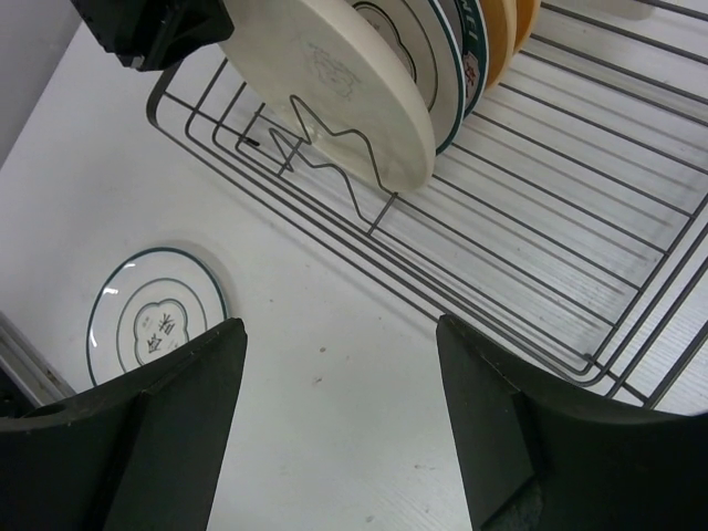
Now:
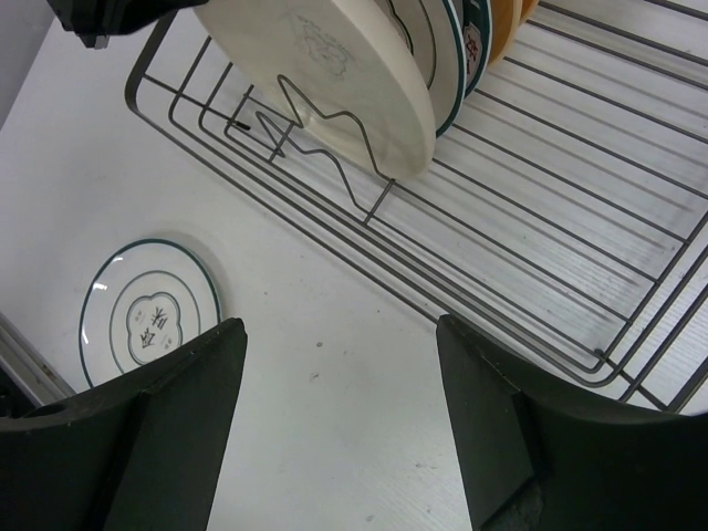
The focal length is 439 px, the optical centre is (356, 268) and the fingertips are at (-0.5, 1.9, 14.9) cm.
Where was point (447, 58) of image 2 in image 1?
[448, 82]
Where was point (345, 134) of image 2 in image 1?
[350, 151]
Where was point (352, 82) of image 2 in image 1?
[357, 103]
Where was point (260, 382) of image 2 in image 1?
[263, 385]
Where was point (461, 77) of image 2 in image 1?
[461, 100]
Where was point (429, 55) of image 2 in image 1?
[431, 81]
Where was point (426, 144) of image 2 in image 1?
[426, 160]
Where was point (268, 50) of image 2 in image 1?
[279, 72]
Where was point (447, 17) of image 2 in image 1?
[448, 46]
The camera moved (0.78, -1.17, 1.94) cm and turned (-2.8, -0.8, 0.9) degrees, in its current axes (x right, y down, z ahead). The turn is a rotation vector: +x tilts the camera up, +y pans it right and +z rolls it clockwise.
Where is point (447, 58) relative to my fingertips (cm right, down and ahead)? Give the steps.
Match in image 1: (448, 82)
Lens distortion: small
With the camera's turn undone = (448, 82) rotated by (2.8, 0.8, -0.9) degrees = (453, 54)
Disparity in x = 453 - 447 = 6 px, too small to triangulate
Depth ≈ 25.2 cm
Right of the camera ≈ 5.3 cm
Down from the camera ≈ -12.2 cm
From the fingertips = (right, down, depth) - fingertips = (5.3, -12.2, 25.2) - (-0.5, 1.9, 14.9) = (5.8, -14.1, 10.3) cm
Between the fingers? no
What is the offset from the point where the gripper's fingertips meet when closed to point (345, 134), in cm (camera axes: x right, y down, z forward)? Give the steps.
Match in image 1: (350, 151)
Lens distortion: small, but the point shifts too little to triangulate reliably
Depth ≈ 31.1 cm
Right of the camera = (x - centre x) * depth / focal length = (345 - 356) * 31.1 / 439 = -0.8 cm
Down from the camera = (y - centre y) * depth / focal length = (134 - 268) * 31.1 / 439 = -9.5 cm
From the fingertips = (right, down, depth) - fingertips = (-0.8, -9.5, 31.1) - (-0.5, 1.9, 14.9) = (-0.3, -11.4, 16.2) cm
Between the fingers? no
